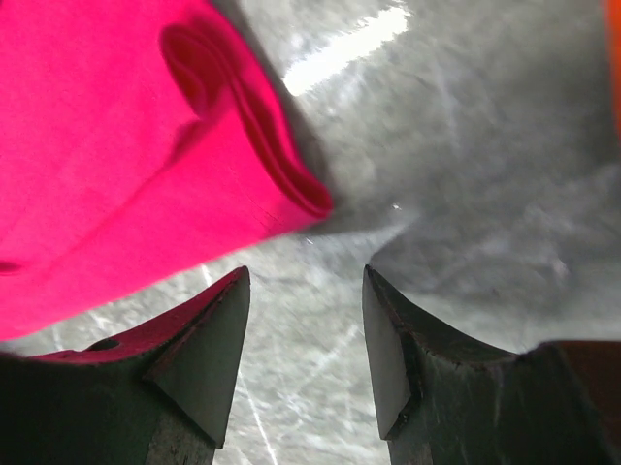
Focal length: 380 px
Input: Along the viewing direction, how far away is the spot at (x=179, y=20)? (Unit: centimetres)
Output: The spot at (x=179, y=20) appears at a camera distance of 12.0 centimetres.
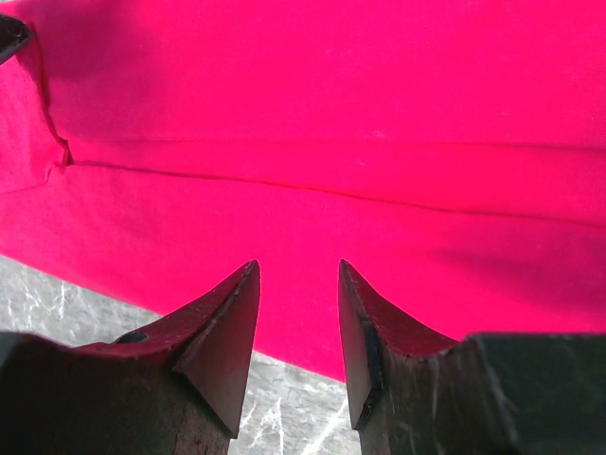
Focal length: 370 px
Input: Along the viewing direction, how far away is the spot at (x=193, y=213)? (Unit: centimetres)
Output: The spot at (x=193, y=213) appears at a camera distance of 24.5 centimetres.
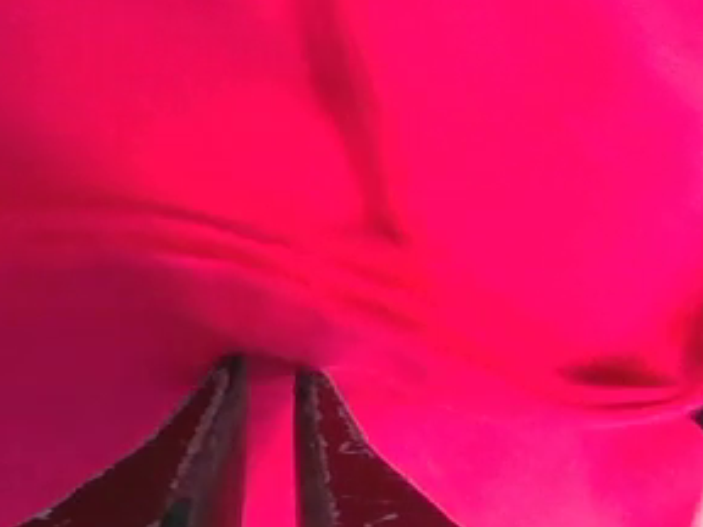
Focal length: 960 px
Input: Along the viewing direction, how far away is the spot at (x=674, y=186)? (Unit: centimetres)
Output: The spot at (x=674, y=186) appears at a camera distance of 19.6 centimetres.
